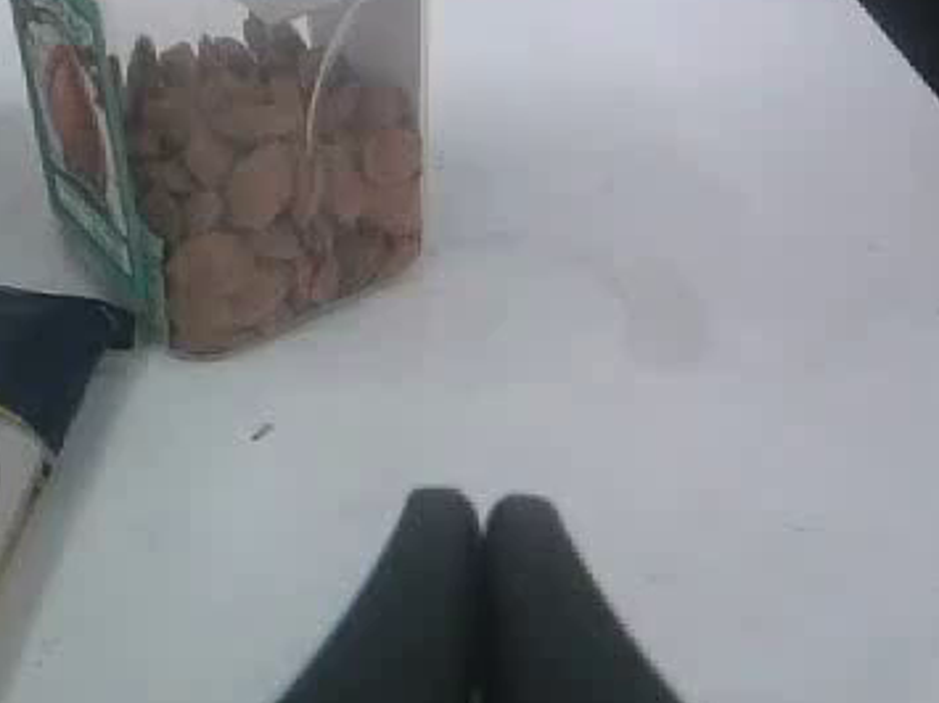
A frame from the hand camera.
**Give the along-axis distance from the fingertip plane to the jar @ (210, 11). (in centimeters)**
20.7

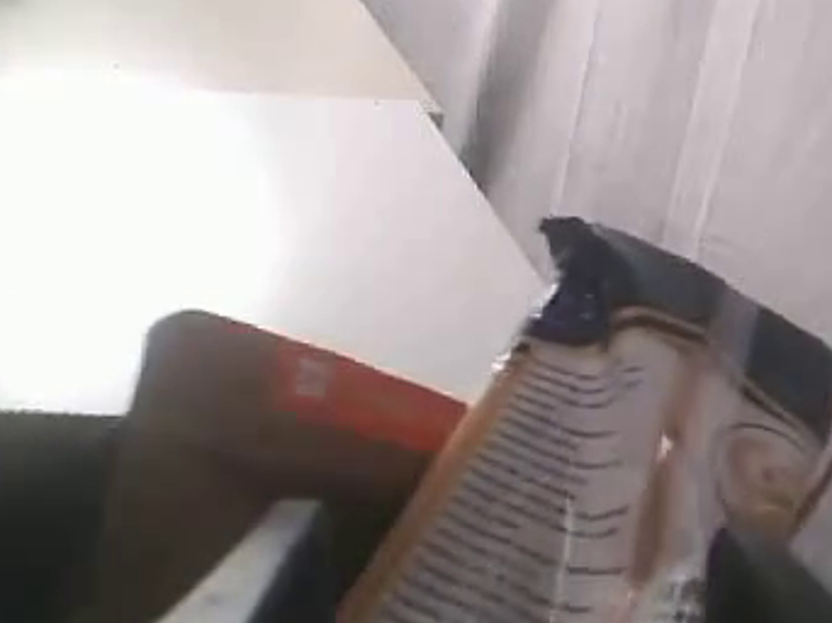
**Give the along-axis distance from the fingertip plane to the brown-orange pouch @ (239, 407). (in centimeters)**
11.1

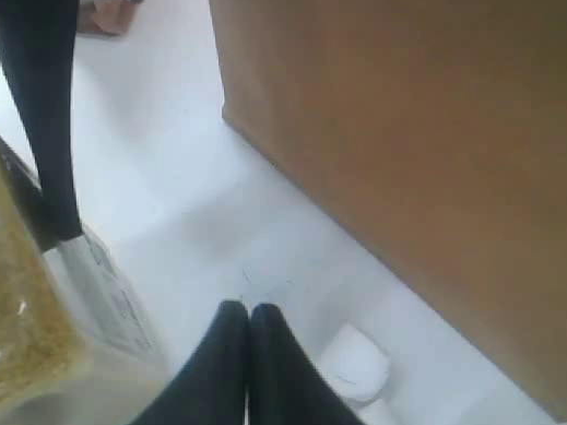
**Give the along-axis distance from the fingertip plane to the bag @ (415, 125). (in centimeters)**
4.4

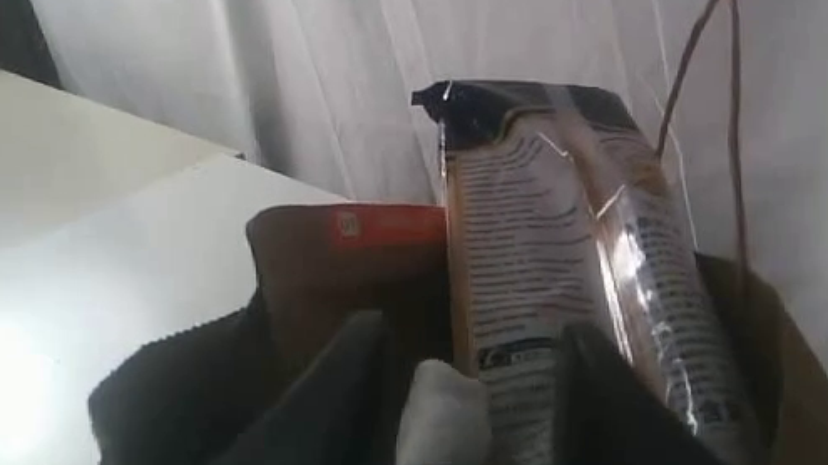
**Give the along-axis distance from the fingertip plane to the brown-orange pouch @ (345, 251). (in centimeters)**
12.9

